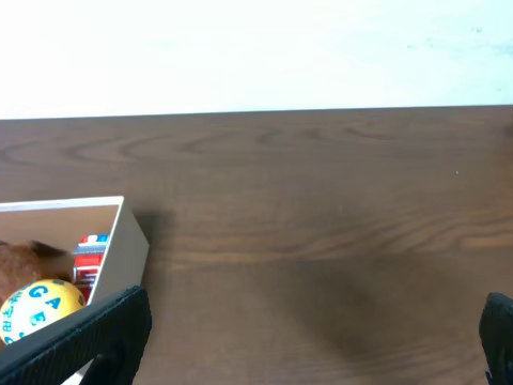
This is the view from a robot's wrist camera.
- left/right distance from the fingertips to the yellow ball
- 9.3 inches to the left
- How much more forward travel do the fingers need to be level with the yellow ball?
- 6.7 inches
